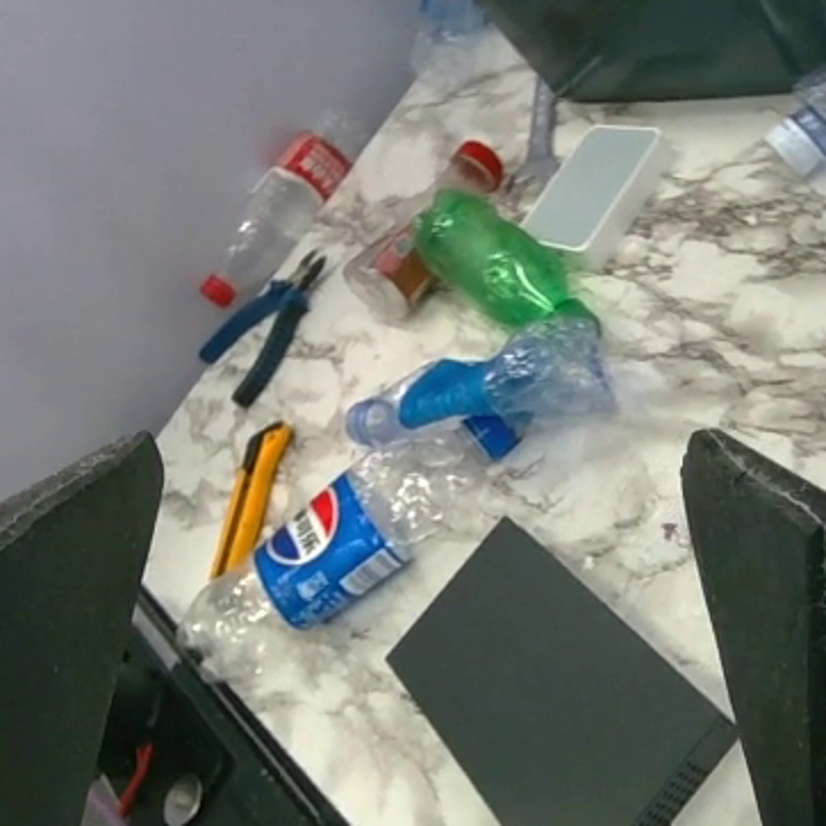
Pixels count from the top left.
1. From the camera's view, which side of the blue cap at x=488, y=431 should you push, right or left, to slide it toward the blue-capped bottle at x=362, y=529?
Right.
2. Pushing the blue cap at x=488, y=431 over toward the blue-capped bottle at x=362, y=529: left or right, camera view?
Left.
